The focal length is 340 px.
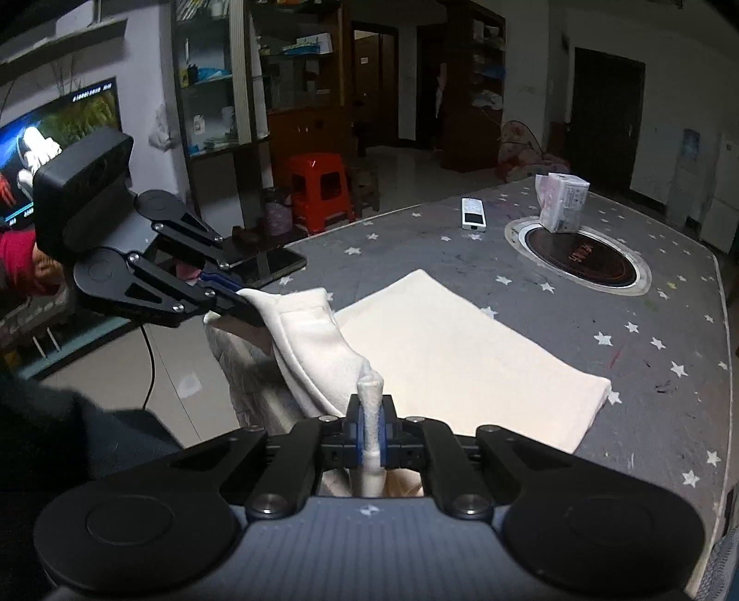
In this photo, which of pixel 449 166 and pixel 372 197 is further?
pixel 449 166

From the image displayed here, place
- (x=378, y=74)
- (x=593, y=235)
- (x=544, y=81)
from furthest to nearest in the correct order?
(x=378, y=74) > (x=544, y=81) > (x=593, y=235)

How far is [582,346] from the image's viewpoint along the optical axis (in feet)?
1.141

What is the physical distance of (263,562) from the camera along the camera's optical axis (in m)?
0.040

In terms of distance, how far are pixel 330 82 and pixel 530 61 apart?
8.959 feet

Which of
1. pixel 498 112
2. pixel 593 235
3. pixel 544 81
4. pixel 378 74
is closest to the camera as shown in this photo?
pixel 593 235

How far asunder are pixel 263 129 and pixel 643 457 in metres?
2.153

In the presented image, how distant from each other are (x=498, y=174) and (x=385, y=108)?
1.990 metres

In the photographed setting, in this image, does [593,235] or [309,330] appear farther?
[593,235]

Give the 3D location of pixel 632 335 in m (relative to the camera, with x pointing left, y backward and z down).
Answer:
(-0.351, -0.359, 0.022)

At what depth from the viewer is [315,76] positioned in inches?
82.72

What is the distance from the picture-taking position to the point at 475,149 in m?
3.700

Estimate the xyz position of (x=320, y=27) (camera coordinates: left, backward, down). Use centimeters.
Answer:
(36.2, -185.4, -217.9)

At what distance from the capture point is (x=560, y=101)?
3.307 m

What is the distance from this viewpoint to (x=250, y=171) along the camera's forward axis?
1821 mm

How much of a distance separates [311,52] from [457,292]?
2.405 metres

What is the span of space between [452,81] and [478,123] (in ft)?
2.014

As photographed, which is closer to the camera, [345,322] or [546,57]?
[345,322]

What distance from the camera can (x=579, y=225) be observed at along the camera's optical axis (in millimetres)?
671

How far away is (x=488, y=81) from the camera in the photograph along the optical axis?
10.597 ft

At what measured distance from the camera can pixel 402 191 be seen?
301.9cm

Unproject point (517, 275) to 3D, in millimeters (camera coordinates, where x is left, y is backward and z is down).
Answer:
(-220, -475, -65)

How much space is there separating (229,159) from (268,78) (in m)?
0.639
